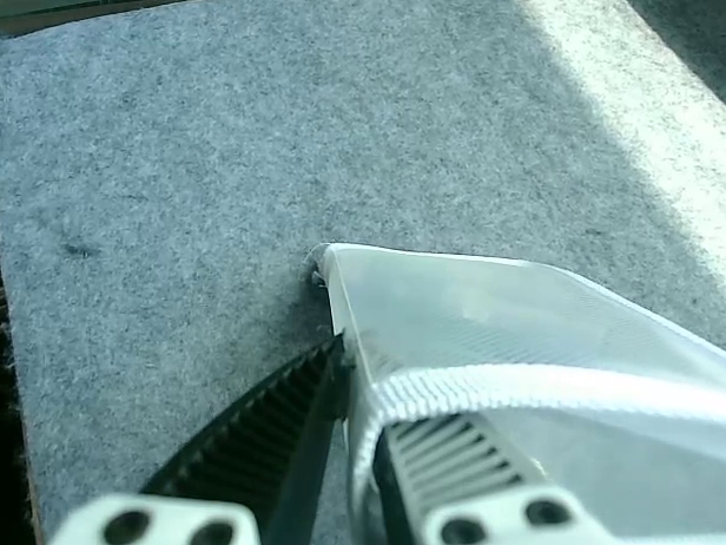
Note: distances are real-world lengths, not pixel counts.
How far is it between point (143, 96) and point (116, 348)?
17.4 cm

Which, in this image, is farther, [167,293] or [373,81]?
[373,81]

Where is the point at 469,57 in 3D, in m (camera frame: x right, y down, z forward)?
(0.079, -0.160, 0.397)

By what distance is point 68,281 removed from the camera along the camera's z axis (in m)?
0.292

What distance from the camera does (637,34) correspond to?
42.3cm

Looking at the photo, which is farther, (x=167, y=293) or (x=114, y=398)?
(x=167, y=293)

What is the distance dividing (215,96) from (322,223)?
0.122 meters

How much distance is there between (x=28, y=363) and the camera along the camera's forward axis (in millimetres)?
271

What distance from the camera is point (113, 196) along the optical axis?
0.318 m

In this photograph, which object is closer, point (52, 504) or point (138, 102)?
point (52, 504)

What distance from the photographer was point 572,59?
40.4 cm

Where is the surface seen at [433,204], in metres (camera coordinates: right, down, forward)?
(0.044, -0.043, 0.335)

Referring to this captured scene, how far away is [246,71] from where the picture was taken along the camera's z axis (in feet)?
1.221

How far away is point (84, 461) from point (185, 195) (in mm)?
154

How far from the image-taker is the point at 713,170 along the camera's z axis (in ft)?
1.199

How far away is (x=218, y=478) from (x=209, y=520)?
0.014m

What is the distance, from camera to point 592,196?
1.139 feet

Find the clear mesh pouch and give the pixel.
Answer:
(509, 324)
